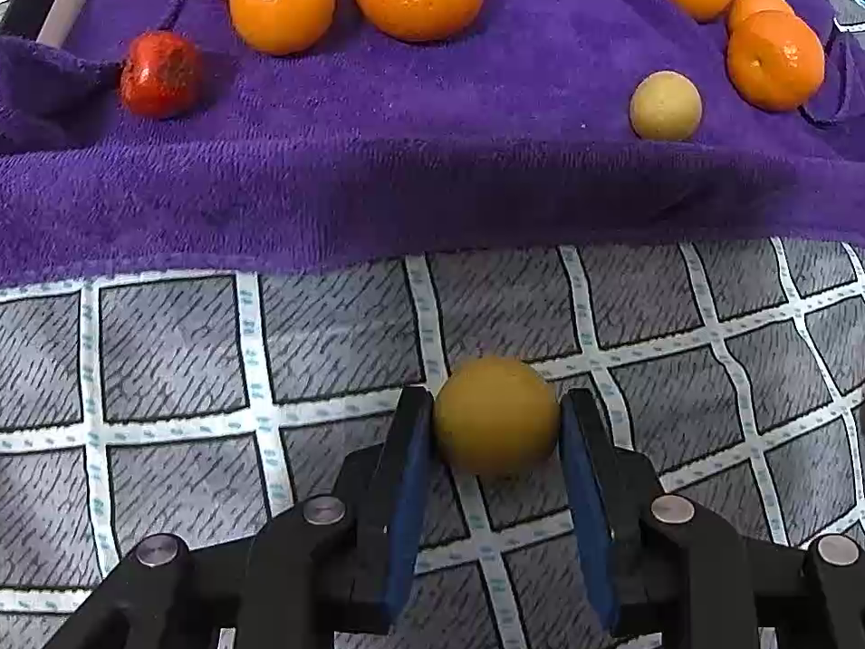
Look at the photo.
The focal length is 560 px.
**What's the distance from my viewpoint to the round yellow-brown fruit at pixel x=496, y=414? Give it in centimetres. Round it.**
That's 11 centimetres.

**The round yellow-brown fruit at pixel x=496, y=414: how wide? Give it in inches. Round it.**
Best guess: 1 inch.

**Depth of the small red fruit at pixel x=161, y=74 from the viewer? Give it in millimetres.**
Approximately 117 millimetres.

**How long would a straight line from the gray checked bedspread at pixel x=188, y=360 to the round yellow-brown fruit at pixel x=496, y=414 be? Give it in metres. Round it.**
That's roughly 0.07 metres.

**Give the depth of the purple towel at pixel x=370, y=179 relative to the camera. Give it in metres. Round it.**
Estimated at 0.11 metres.

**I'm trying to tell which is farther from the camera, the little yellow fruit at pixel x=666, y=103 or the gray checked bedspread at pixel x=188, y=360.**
The little yellow fruit is deeper.

